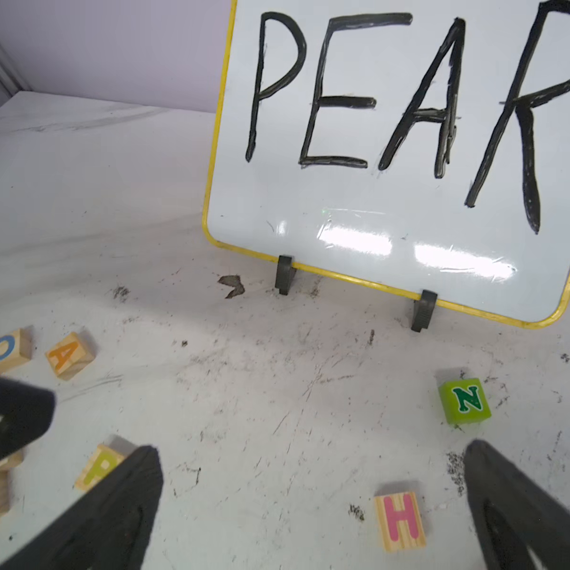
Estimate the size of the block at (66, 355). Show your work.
True span ≈ 3.3 cm
Endpoints: (57, 344), (79, 370)
Apparent span = √((79 − 57)² + (370 − 344)²) = 34 px
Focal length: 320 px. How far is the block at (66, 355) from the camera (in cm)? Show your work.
Depth = focal length × true span ÷ apparent span = 320 × 3.3 ÷ 34 = 31.1 cm
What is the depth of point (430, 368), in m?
0.292
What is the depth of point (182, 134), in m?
0.487
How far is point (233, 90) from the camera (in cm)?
32.6
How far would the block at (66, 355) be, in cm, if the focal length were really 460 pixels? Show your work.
Depth = focal length × true span ÷ apparent span = 460 × 3.3 ÷ 34 = 44.6 cm
